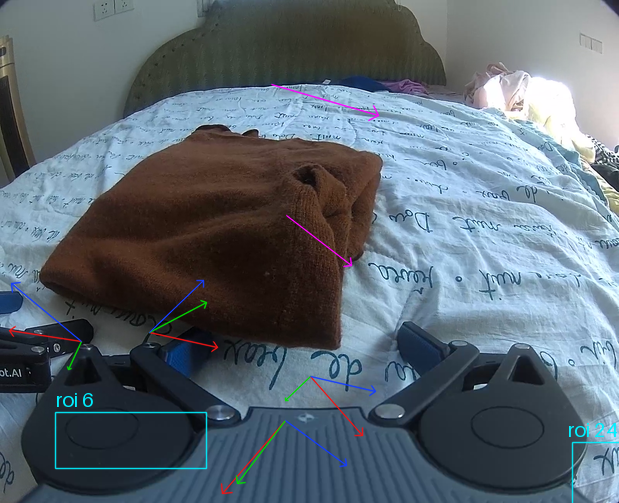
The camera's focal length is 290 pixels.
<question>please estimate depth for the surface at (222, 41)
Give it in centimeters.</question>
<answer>approx. 94 cm</answer>
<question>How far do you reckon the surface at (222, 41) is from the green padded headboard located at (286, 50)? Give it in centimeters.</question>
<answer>approx. 32 cm</answer>
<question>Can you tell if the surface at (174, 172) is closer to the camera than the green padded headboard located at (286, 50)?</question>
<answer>yes</answer>
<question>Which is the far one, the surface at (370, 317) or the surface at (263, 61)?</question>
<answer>the surface at (263, 61)</answer>
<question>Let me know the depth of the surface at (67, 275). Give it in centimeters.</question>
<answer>approx. 14 cm</answer>
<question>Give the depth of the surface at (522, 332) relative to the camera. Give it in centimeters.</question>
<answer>approx. 13 cm</answer>
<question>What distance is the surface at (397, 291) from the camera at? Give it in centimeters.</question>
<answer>approx. 16 cm</answer>
